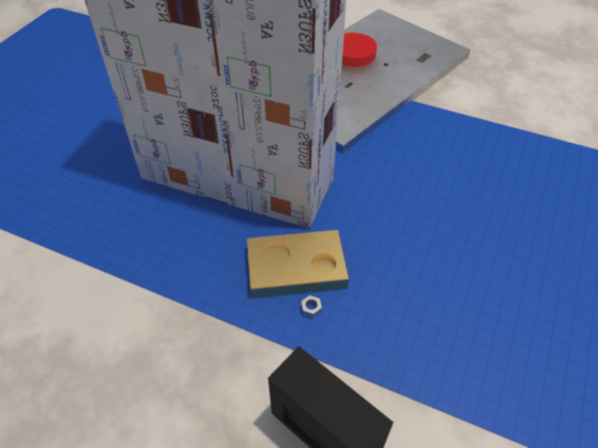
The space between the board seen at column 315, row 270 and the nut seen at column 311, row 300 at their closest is 0.7 centimetres.
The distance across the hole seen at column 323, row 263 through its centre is 1.8 centimetres.
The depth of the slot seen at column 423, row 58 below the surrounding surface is 0.7 centimetres.
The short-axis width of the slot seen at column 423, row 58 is 0.8 centimetres.
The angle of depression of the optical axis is 50°.
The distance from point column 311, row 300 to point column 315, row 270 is 2.5 centimetres.
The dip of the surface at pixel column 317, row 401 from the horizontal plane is 0°.
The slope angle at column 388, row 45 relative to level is 0°.
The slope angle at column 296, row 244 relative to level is 0°.
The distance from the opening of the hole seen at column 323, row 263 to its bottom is 0.6 centimetres.
